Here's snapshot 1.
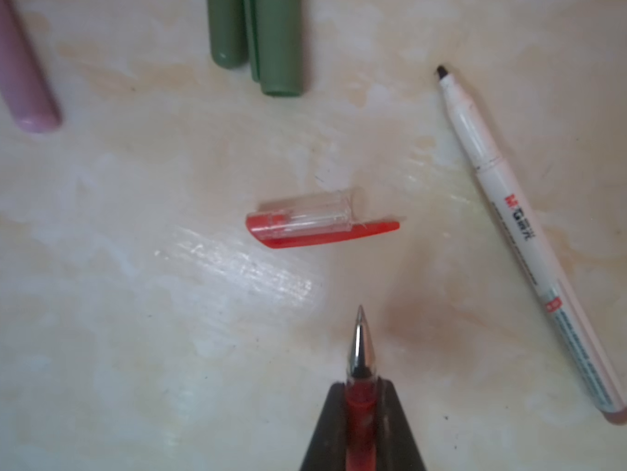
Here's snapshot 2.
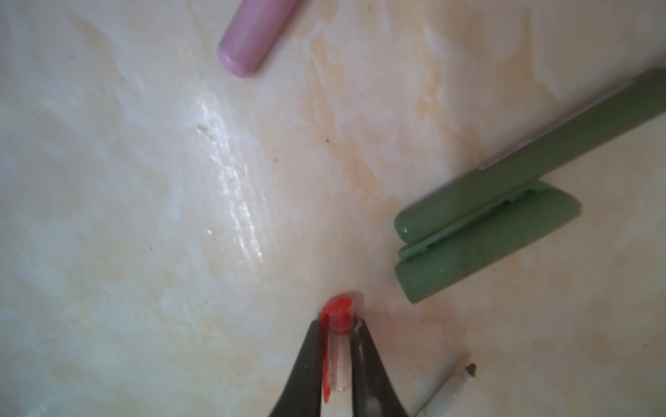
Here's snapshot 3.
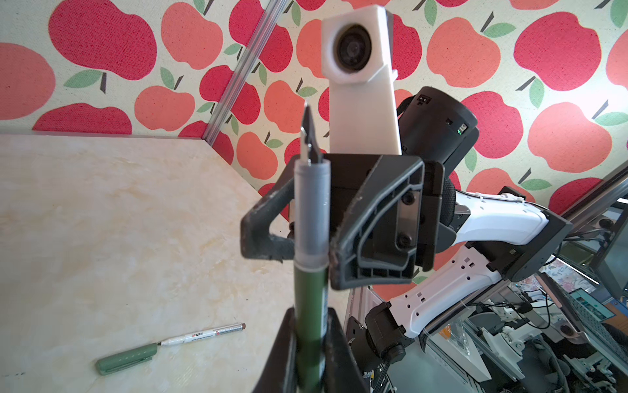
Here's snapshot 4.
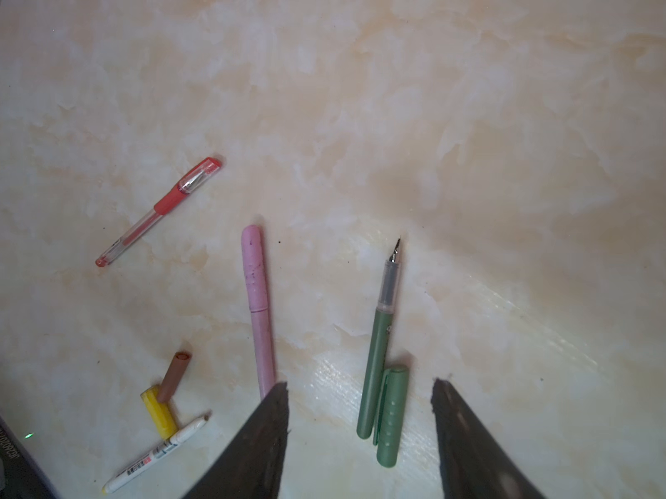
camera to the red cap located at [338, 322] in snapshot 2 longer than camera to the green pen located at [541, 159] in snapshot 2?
yes

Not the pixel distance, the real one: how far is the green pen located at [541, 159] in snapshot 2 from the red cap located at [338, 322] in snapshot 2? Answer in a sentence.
Measured in 3D, the distance from the green pen located at [541, 159] in snapshot 2 to the red cap located at [338, 322] in snapshot 2 is 84 mm.

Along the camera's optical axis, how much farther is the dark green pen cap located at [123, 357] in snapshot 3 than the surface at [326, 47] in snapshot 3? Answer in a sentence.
From the viewpoint, the dark green pen cap located at [123, 357] in snapshot 3 is farther than the surface at [326, 47] in snapshot 3 by approximately 133 mm.

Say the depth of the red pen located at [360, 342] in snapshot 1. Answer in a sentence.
The depth of the red pen located at [360, 342] in snapshot 1 is 83 mm.

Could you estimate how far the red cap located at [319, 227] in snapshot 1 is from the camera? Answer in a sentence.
The red cap located at [319, 227] in snapshot 1 lies at roughly 110 mm from the camera.

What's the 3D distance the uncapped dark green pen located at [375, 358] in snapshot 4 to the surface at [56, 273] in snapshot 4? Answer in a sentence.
As the crow flies, the uncapped dark green pen located at [375, 358] in snapshot 4 to the surface at [56, 273] in snapshot 4 is 329 mm.

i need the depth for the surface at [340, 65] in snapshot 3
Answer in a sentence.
From where the picture was taken, the surface at [340, 65] in snapshot 3 is about 131 mm away.

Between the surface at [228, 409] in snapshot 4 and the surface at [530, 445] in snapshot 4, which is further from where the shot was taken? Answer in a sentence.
For the surface at [530, 445] in snapshot 4 versus the surface at [228, 409] in snapshot 4, the deeper object is the surface at [228, 409] in snapshot 4.

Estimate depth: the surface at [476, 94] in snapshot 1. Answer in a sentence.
The distance between the lens and the surface at [476, 94] in snapshot 1 is 91 mm.

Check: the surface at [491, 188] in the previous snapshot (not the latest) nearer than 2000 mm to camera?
yes

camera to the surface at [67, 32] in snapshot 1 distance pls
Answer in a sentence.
The depth of the surface at [67, 32] in snapshot 1 is 114 mm.

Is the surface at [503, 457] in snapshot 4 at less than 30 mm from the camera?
no

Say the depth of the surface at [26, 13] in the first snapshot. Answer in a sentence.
The surface at [26, 13] in the first snapshot has a depth from the camera of 115 mm.

